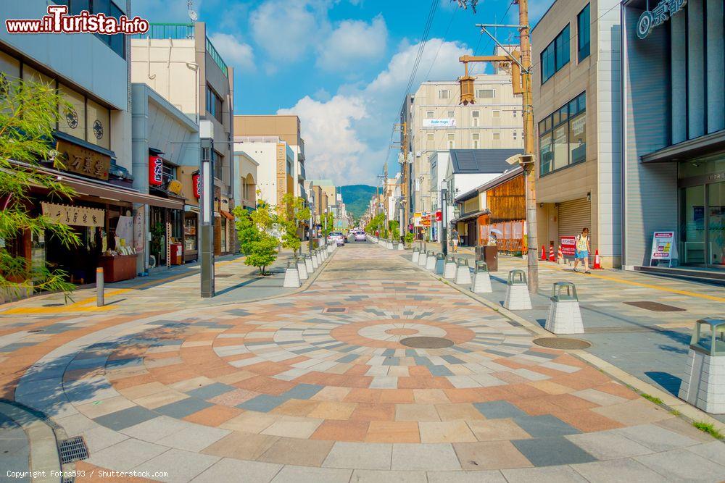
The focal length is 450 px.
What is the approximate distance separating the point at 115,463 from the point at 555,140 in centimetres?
2731

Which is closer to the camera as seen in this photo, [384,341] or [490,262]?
[384,341]

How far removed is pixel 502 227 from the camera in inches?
1569

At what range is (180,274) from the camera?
22.1 m

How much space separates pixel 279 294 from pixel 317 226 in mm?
63722

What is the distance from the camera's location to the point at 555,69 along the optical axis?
25.9 m

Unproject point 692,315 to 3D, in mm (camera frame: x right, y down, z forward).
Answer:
(7282, 1634, 9969)

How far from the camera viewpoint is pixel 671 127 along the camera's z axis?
19391 millimetres

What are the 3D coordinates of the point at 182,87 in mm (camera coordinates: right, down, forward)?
(-12843, -11008, 32156)

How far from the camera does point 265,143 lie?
2491 inches

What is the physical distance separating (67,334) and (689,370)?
10197 mm

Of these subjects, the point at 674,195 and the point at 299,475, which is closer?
the point at 299,475

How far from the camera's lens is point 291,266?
1683cm

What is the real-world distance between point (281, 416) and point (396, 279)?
46.8ft

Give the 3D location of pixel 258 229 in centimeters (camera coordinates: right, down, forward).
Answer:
(-481, -57, 2086)

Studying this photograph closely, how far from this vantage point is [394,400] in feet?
17.0

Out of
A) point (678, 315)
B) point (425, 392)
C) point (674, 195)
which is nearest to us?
point (425, 392)

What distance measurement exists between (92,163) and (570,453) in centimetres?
1833

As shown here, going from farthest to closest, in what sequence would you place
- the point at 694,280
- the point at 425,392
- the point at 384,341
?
the point at 694,280, the point at 384,341, the point at 425,392

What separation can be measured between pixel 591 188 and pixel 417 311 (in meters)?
14.9

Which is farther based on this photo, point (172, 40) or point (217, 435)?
point (172, 40)

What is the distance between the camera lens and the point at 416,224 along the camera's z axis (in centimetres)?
7938

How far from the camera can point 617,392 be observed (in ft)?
17.6
